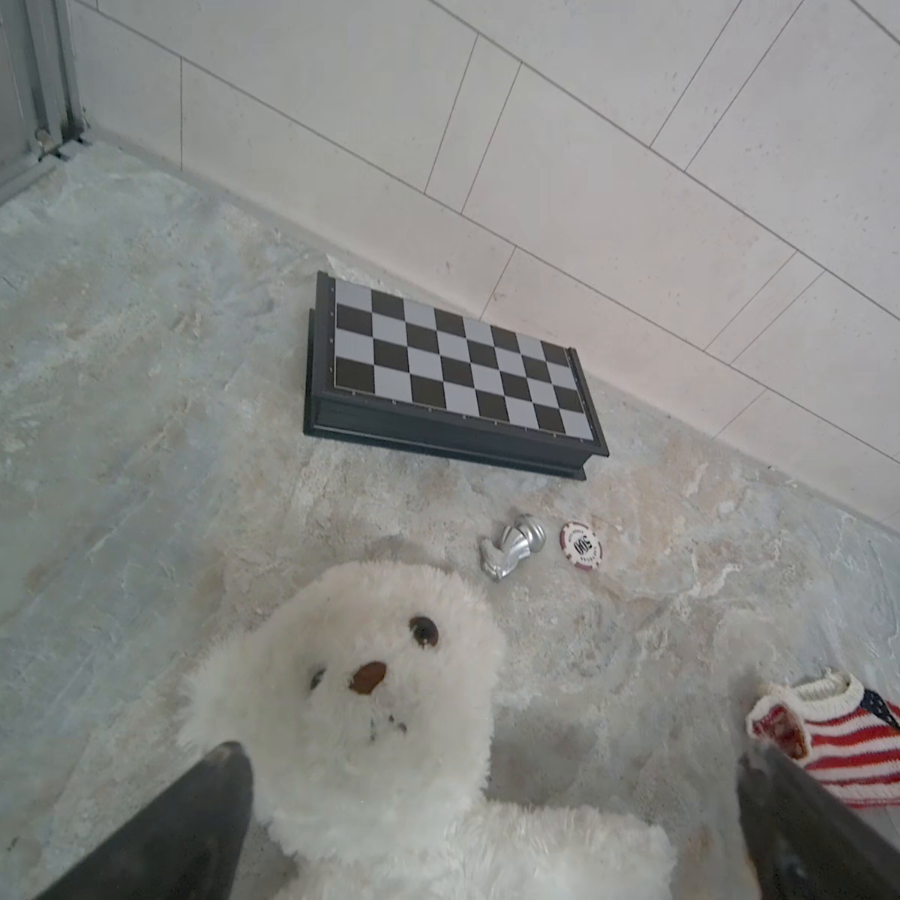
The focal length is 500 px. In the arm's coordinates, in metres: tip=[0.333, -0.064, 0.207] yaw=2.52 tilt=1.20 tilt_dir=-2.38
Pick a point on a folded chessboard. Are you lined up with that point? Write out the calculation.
Folded chessboard: at (451, 366)
Going straight down, the gripper lands at: (329, 851)
Offset right in the image ≈ 0.041 m
Offset up in the image ≈ 0.305 m
Image right, in the arm's axes = (cos(yaw), sin(yaw)) = (cos(2.52), sin(2.52)) = (-0.813, 0.582)
Image up, in the arm's axes = (-sin(yaw), cos(yaw)) = (-0.582, -0.813)
Move = offset right × image right + offset up × image up = 0.041 × (-0.813, 0.582) + 0.305 × (-0.582, -0.813) = (-0.211, -0.224) m
New position = tip + move = (0.333, -0.064) + (-0.211, -0.224) = (0.122, -0.288) m
Distance to move = √((-0.211)² + (-0.224)²) = 0.308 m
Lined up (within 0.02 m)? 0.308 ≥ 0.02, so no
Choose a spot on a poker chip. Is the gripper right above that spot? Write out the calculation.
Poker chip: at (580, 542)
Going straight down, the gripper lands at: (329, 851)
Offset right in the image ≈ 0.178 m
Offset up in the image ≈ 0.207 m
Image right, in the arm's axes = (cos(yaw), sin(yaw)) = (cos(2.52), sin(2.52)) = (-0.813, 0.582)
Image up, in the arm's axes = (-sin(yaw), cos(yaw)) = (-0.582, -0.813)
Move = offset right × image right + offset up × image up = 0.178 × (-0.813, 0.582) + 0.207 × (-0.582, -0.813) = (-0.265, -0.065) m
New position = tip + move = (0.333, -0.064) + (-0.265, -0.065) = (0.068, -0.129) m
Distance to move = √((-0.265)² + (-0.065)²) = 0.273 m
Lined up (within 0.02 m)? 0.273 ≥ 0.02, so no
